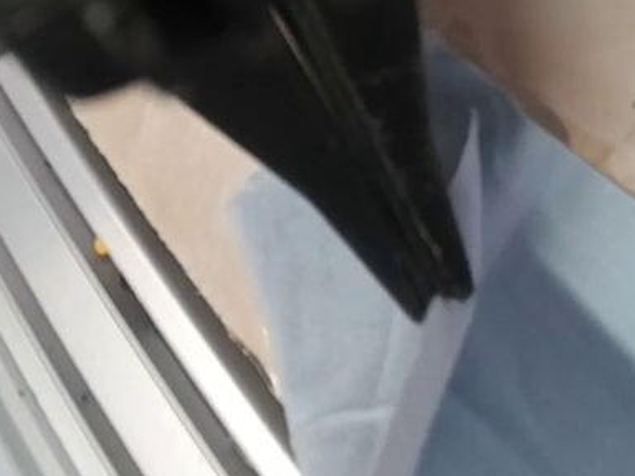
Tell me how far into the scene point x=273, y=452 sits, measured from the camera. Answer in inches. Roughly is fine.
The depth is 8 inches.
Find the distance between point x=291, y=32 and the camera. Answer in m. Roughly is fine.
That's 0.11 meters.
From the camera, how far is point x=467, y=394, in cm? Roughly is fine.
Roughly 17 centimeters from the viewpoint.
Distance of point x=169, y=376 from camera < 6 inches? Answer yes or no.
No
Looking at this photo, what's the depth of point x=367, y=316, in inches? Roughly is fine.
It's 7 inches away.
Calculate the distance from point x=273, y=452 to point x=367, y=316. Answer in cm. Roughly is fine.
It comes to 4 centimeters.
